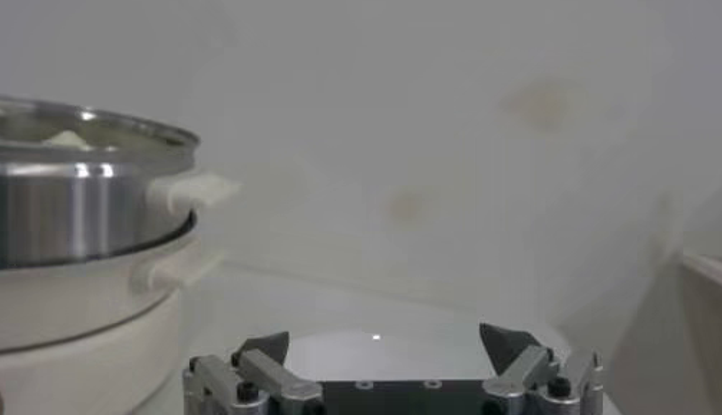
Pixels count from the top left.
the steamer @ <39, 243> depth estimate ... 11.2 inches.
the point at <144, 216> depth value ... 13.3 inches.
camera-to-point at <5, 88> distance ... 27.9 inches.
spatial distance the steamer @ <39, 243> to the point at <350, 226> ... 18.2 inches.
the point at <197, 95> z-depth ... 27.3 inches.
